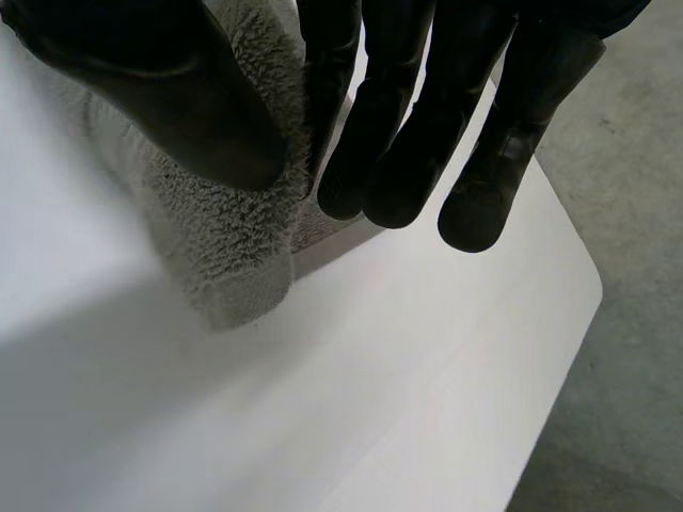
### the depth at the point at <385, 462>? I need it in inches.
About 11.6 in from the camera.

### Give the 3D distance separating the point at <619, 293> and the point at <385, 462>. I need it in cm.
Close to 58.7 cm.

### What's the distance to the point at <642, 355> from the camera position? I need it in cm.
About 69.5 cm.

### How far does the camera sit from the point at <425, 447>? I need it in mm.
About 320 mm from the camera.

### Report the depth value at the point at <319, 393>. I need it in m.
0.276 m from the camera.

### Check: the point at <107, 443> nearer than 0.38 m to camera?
yep

